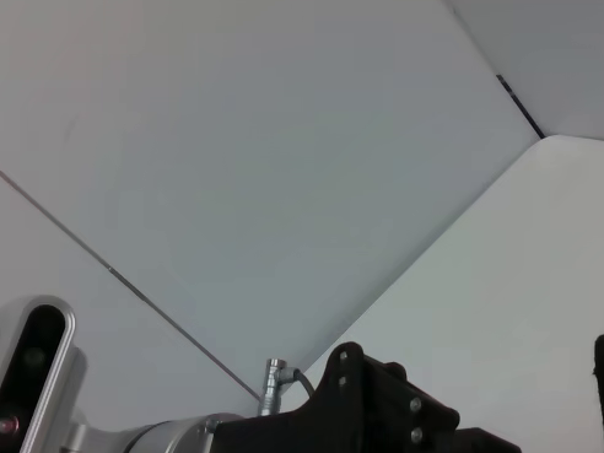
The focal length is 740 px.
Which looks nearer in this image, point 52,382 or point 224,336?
point 52,382

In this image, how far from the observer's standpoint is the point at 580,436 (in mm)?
462

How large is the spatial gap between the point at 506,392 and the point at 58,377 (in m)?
0.340

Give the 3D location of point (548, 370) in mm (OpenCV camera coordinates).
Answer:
(174, 102, 521)

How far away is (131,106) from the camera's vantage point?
662 millimetres

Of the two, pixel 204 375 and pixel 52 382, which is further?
pixel 204 375

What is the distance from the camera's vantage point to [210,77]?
67.7cm

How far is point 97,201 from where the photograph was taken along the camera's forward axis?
2.201ft

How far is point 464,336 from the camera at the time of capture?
2.012 feet

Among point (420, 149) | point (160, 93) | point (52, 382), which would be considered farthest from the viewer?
point (420, 149)

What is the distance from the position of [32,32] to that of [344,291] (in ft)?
1.222

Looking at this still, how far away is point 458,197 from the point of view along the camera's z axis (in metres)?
0.777

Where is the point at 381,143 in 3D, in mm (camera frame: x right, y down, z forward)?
(79, -83, 739)

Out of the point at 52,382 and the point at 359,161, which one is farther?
the point at 359,161

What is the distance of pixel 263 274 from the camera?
732 mm

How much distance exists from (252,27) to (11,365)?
44.9 centimetres

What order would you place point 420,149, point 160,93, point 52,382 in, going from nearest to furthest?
point 52,382, point 160,93, point 420,149

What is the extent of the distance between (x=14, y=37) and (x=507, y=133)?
1.569 feet

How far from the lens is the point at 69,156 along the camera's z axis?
25.82 inches

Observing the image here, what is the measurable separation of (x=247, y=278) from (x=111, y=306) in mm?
130

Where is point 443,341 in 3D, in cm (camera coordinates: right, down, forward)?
(12.1, 9.8, 62.7)

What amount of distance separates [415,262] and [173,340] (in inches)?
10.10

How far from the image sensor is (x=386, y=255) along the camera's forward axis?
2.515 ft
